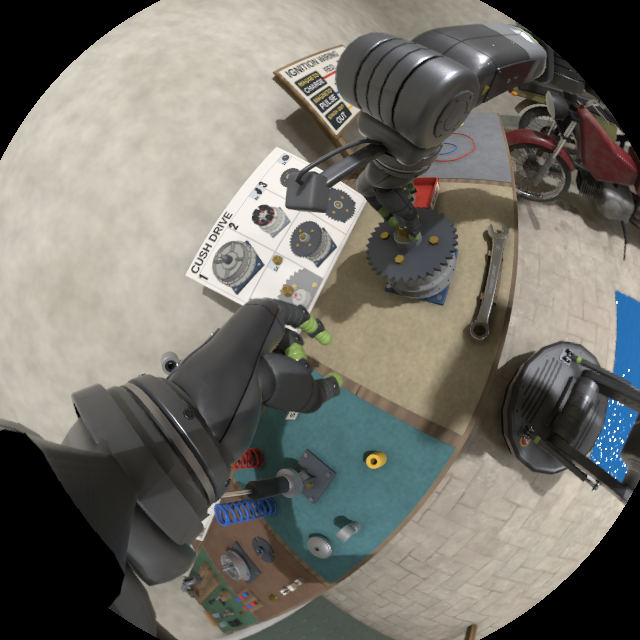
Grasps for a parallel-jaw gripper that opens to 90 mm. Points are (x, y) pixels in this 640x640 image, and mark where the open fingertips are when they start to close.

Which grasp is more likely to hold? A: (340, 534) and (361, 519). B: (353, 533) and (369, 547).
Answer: A

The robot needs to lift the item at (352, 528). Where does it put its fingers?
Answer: [[343, 521], [360, 535]]

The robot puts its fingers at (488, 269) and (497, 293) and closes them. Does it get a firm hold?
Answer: No

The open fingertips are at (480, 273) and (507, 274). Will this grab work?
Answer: Yes

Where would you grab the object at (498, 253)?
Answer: [[482, 275], [503, 280]]

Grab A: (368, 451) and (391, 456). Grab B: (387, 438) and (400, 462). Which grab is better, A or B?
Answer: A

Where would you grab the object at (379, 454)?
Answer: [[372, 447], [385, 470]]

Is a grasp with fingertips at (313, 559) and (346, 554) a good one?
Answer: No

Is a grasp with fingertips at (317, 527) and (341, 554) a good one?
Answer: No

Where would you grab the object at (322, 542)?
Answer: [[310, 532], [334, 558]]

